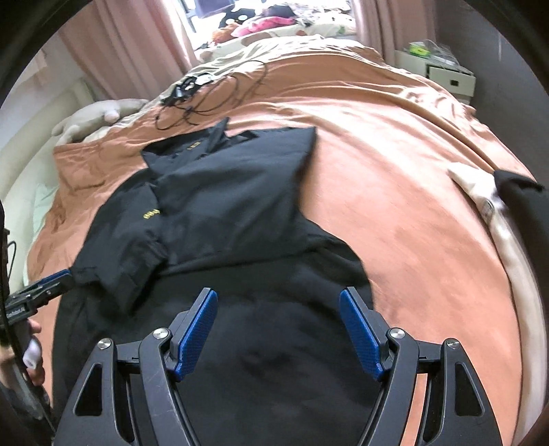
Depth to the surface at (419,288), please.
15.6 centimeters.
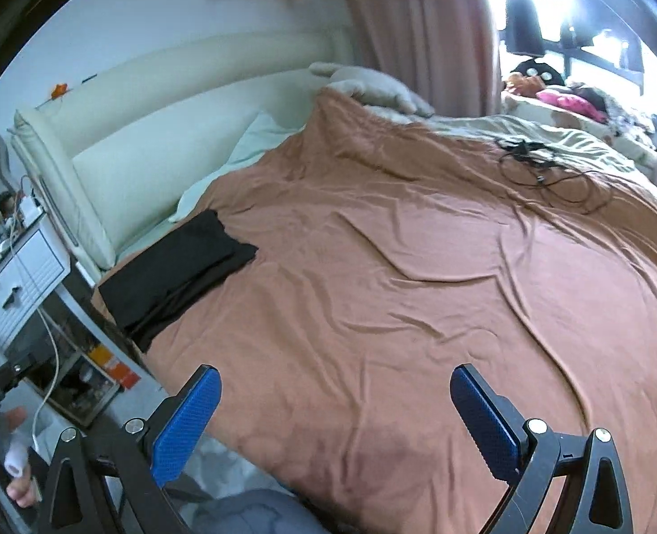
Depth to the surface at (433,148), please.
63.8 centimeters.
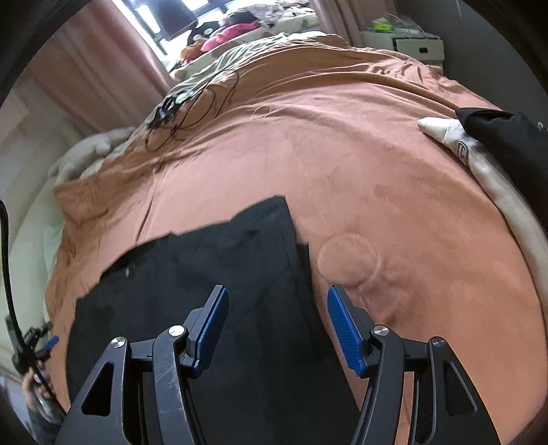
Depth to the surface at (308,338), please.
15.0 centimeters.
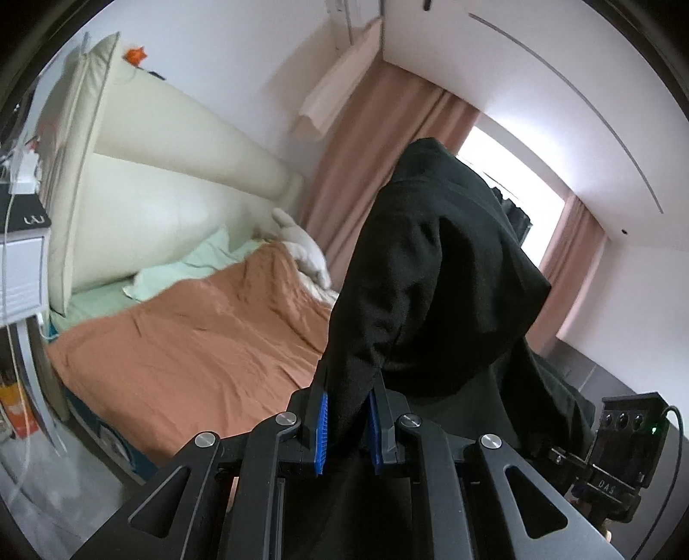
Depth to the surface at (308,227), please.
192.0 centimeters.
